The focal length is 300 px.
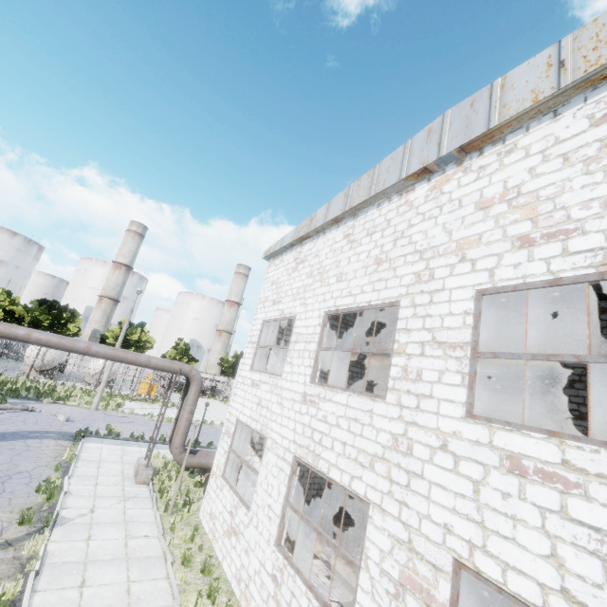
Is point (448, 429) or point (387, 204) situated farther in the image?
point (387, 204)

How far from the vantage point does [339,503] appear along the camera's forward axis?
14828 millimetres

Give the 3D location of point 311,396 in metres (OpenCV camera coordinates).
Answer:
(0.22, 2.52, 8.17)

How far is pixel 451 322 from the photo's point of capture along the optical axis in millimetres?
5395

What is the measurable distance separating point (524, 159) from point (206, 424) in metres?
31.1

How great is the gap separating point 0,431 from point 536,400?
25.1 m

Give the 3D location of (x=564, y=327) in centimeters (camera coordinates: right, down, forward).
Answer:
(1010, 94, 1173)

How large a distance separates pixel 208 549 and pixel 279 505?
4.21 m

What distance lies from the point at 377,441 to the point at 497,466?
7.26 feet

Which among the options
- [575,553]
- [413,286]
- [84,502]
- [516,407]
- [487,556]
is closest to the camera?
[575,553]

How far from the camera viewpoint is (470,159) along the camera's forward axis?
6234mm

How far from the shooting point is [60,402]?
24.3m

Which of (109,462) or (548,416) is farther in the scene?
(109,462)

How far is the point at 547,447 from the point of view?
375 centimetres

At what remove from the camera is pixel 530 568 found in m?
3.53

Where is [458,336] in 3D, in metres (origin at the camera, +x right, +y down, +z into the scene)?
(2.66, 0.56, 5.21)

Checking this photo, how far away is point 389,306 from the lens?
6.93 m

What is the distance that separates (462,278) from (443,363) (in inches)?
62.4

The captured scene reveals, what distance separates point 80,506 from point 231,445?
535 cm

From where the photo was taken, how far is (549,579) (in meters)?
3.37

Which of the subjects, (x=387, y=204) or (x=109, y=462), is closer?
(x=387, y=204)

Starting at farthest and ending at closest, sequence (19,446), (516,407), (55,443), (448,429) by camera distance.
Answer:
(55,443), (19,446), (516,407), (448,429)

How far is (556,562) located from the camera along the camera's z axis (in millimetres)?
3371
